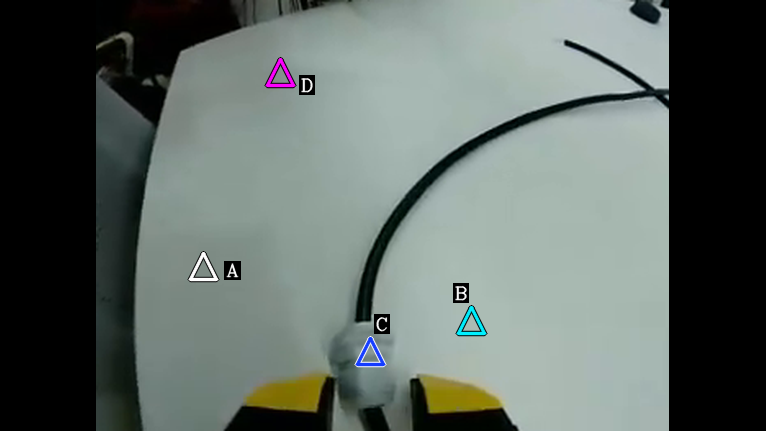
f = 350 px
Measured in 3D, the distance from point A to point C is 0.103 meters.
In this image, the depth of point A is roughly 0.163 meters.
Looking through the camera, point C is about 0.118 meters away.
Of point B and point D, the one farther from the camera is point D.
